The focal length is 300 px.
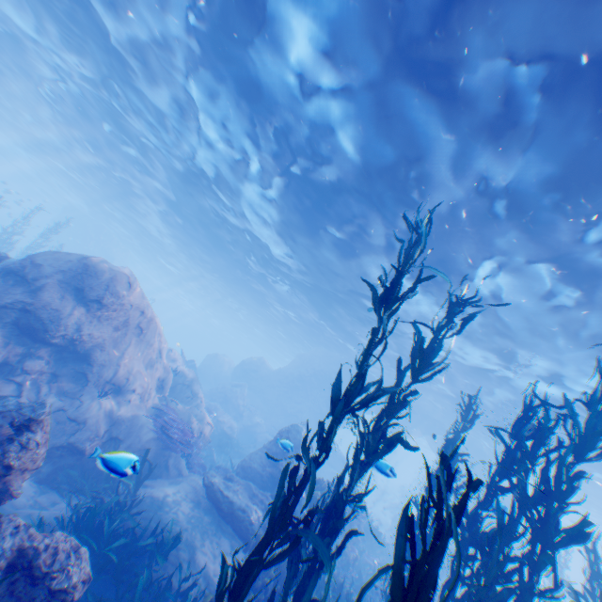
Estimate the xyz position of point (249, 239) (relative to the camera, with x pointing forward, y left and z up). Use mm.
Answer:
(20672, 3521, 4231)

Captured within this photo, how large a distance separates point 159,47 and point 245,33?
14.8 feet

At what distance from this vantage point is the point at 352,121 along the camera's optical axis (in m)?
9.50

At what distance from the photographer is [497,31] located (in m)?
6.16

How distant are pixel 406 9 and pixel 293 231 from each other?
1077 cm

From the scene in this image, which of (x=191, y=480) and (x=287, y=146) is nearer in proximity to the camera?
(x=191, y=480)

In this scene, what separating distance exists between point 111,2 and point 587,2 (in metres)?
14.2

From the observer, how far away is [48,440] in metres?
5.73

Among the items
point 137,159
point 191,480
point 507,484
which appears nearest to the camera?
point 507,484

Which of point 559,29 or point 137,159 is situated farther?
point 137,159

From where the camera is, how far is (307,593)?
3949 mm

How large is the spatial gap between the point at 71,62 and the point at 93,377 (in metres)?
16.1

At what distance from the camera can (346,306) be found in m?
20.9

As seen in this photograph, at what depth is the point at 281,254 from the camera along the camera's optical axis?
1986 cm

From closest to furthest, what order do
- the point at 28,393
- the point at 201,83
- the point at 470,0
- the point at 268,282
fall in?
the point at 470,0, the point at 28,393, the point at 201,83, the point at 268,282

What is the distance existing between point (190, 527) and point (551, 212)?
13.3 metres

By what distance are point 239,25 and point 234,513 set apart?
48.0 ft

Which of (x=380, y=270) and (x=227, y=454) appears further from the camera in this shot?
(x=227, y=454)

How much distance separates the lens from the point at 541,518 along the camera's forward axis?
16.6 ft

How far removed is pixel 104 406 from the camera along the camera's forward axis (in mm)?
9820

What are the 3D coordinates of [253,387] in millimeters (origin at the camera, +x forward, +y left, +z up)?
(31328, 4944, -8958)

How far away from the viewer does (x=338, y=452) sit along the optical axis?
29.6 metres

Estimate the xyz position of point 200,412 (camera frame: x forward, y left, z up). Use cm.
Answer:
(1488, 495, -551)
